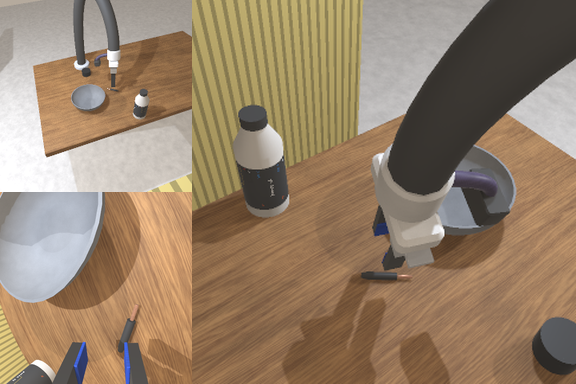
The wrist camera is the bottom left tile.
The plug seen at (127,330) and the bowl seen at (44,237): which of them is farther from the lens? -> The bowl
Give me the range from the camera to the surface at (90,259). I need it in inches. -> 6.0 in
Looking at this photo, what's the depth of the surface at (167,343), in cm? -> 13.5 cm
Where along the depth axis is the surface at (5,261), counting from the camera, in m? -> 0.164 m
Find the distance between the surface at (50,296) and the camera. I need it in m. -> 0.117 m
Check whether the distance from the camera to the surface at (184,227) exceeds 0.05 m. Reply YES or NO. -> YES
